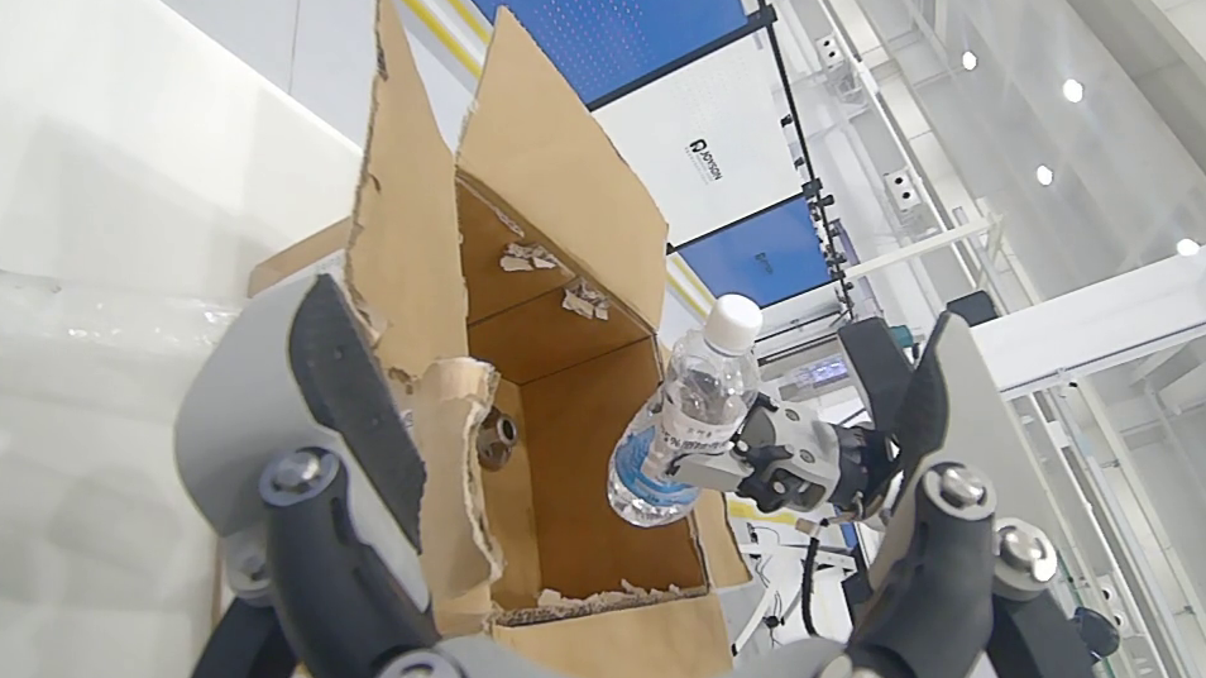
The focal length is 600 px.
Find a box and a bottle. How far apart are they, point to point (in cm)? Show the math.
Box: pixel (531, 560), depth: about 53.5 cm
Bottle: pixel (711, 380), depth: about 34.9 cm
Offset in the image plane: about 23.5 cm
Depth offset = 53.5 - 34.9 = 18.6 cm
Distance = sqrt(offset in the image plane^2 + depth offset^2) = sqrt(23.5^2 + 18.6^2) = 30.0 cm
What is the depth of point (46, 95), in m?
0.298
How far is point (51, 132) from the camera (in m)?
0.296
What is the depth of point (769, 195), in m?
3.711
